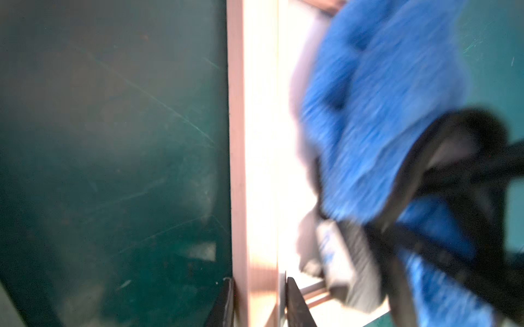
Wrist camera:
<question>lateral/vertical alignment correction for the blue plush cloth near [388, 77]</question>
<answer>Needs 4.8 cm right and 8.6 cm up to point at the blue plush cloth.</answer>
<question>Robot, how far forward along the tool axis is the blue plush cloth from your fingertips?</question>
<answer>Close to 1.3 cm.</answer>
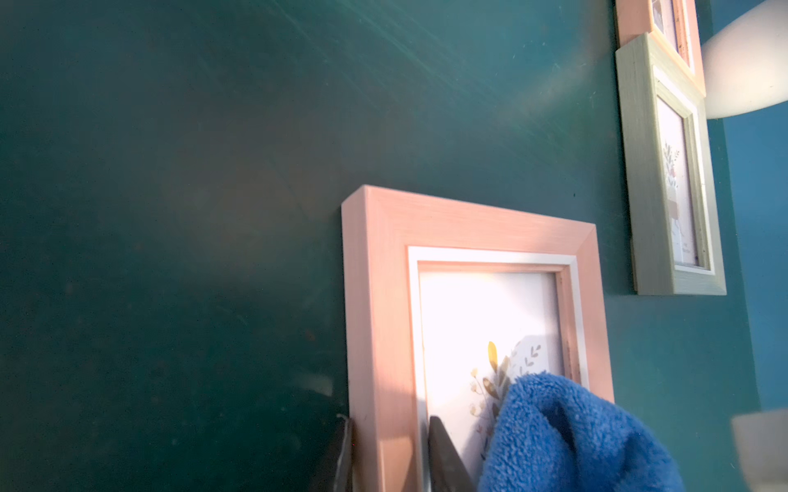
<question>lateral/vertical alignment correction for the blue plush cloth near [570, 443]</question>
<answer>Needs 6.8 cm right and 1.9 cm down to point at the blue plush cloth.</answer>
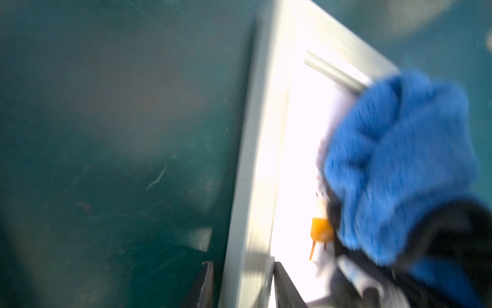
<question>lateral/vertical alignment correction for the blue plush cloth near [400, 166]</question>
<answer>Needs 7.7 cm right and 4.7 cm up to point at the blue plush cloth near [400, 166].</answer>
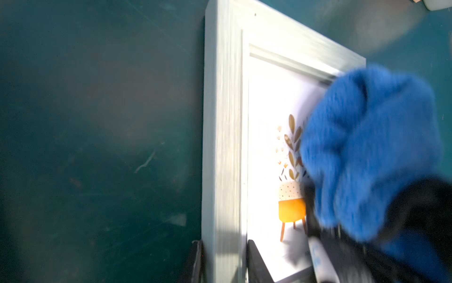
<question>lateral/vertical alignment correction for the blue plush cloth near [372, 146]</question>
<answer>Needs 8.2 cm right and 4.9 cm up to point at the blue plush cloth near [372, 146].</answer>
